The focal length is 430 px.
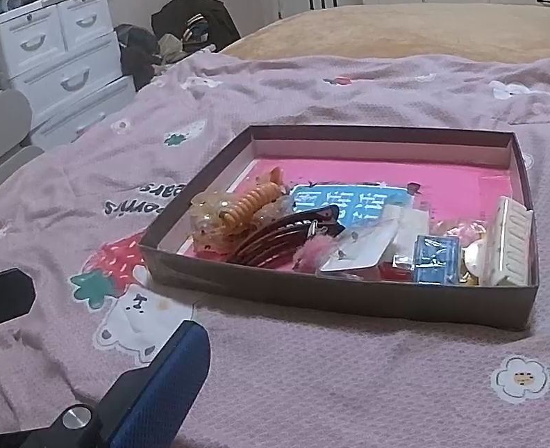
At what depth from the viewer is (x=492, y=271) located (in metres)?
0.239

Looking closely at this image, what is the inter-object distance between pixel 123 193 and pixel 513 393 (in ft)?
1.505

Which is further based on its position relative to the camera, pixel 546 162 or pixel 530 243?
pixel 546 162

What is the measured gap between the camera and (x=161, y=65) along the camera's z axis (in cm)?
183.8

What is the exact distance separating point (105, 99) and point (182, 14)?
948mm

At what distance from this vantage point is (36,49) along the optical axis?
4.093 ft

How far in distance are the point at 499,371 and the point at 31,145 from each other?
1.504 metres

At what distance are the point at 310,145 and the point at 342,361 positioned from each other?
0.944 ft

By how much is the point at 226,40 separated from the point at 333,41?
1.423 metres

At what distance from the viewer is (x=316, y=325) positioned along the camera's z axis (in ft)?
0.926

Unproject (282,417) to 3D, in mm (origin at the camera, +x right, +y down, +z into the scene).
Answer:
(0, 110, 228)

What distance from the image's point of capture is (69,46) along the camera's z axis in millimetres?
1377

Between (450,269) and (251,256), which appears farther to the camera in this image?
(251,256)

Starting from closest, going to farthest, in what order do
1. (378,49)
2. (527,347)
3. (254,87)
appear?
(527,347)
(254,87)
(378,49)

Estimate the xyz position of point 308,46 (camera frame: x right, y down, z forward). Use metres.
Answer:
(0.071, -0.451, 1.028)

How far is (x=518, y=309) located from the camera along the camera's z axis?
232 millimetres

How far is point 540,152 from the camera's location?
381 millimetres

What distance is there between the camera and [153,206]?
45.7 centimetres

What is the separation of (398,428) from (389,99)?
18.57 inches

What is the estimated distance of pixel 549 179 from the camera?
0.342 m

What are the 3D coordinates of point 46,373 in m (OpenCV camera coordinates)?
(-0.185, 0.114, 0.285)

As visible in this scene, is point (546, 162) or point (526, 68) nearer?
point (546, 162)

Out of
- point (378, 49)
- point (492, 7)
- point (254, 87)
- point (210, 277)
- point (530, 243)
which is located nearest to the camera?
point (530, 243)
